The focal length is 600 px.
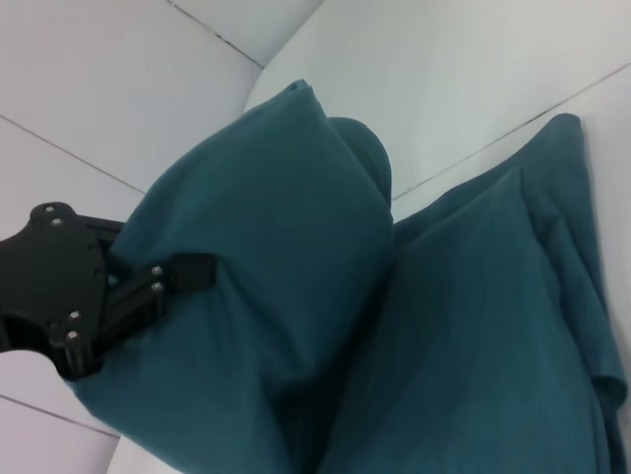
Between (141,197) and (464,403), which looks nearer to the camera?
(464,403)

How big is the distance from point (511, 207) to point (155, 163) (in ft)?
2.618

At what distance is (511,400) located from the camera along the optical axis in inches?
12.46

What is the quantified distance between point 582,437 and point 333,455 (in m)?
0.183

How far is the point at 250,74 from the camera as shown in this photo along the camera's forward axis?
121.8cm

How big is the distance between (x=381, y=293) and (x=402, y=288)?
2.3 centimetres

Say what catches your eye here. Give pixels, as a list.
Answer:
- gathered shirt (285, 257)

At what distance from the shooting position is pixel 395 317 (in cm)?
43.2

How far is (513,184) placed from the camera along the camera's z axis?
0.394m

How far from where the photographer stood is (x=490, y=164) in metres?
0.439

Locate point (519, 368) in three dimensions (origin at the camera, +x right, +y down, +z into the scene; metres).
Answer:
(0.106, 0.070, 0.322)

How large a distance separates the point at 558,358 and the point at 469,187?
168mm

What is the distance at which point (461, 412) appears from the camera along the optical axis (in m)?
0.339

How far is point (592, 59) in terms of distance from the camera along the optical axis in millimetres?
402

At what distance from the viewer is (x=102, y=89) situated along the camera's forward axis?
3.337 ft

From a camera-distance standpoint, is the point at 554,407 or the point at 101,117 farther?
the point at 101,117

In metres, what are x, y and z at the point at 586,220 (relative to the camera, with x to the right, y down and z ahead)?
(0.148, -0.010, 0.337)

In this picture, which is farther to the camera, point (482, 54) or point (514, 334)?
point (482, 54)
